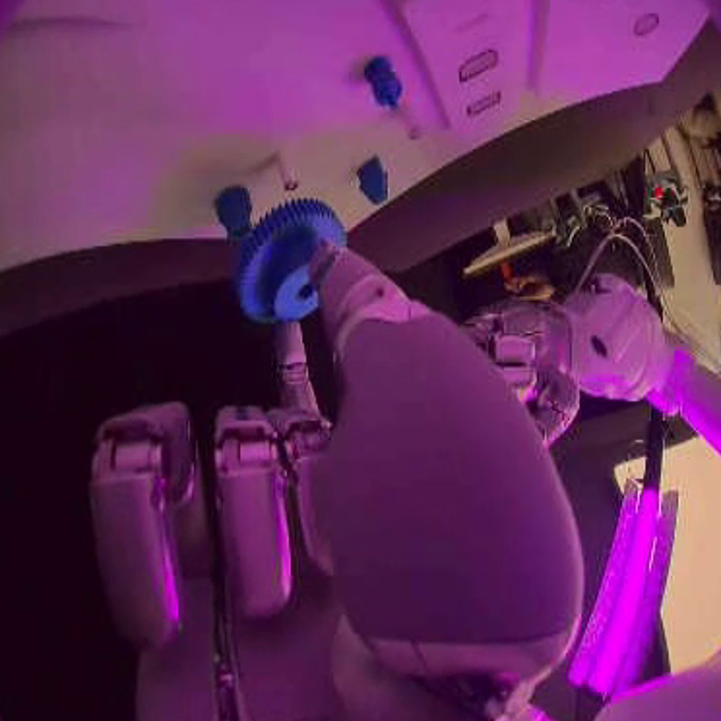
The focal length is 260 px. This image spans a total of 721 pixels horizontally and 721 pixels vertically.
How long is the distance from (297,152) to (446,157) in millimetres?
140

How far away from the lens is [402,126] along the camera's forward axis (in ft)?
0.481

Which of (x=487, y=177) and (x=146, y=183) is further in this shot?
(x=487, y=177)

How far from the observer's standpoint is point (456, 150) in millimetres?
192

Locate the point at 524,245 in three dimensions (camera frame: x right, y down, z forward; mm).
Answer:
(920, -532, 1255)

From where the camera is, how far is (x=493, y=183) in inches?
11.43

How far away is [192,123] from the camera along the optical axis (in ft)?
0.263

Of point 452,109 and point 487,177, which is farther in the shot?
point 487,177

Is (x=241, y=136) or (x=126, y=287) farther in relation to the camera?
(x=126, y=287)

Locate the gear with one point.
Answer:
(287, 260)

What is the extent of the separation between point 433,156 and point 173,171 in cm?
19.1

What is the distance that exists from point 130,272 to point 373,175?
7.63 inches

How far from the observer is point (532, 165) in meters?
0.257

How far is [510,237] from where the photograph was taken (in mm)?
1326

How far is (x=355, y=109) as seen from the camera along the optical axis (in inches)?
4.70

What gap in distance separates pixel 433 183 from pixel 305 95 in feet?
0.607

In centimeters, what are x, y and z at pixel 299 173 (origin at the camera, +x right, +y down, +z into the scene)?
(-4.0, -10.0, 15.4)

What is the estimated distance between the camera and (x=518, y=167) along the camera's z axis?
0.845ft
